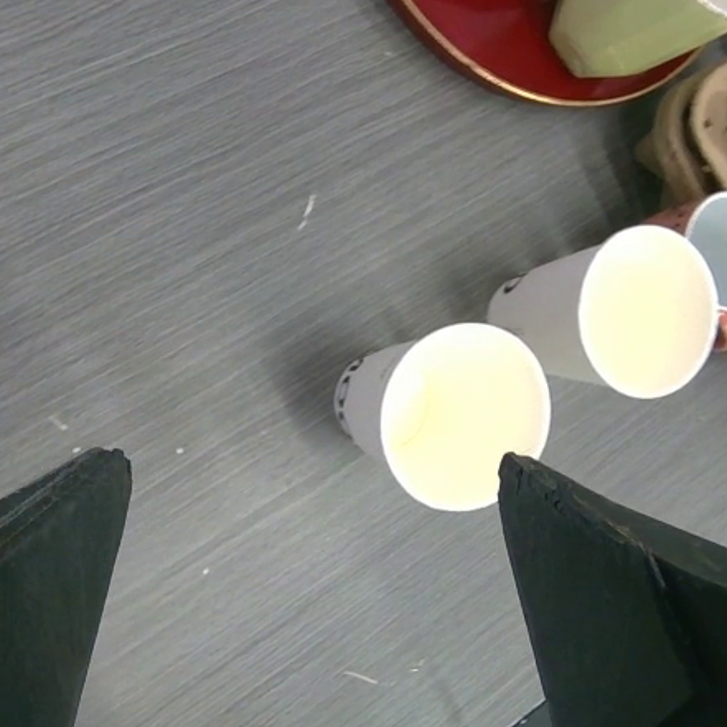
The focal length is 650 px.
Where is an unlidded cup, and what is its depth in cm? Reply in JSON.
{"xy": [619, 315], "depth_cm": 36.4}
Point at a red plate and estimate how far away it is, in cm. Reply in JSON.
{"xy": [487, 28], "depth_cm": 41.1}
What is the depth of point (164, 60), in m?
0.36
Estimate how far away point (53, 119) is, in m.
0.34
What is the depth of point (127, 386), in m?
0.36
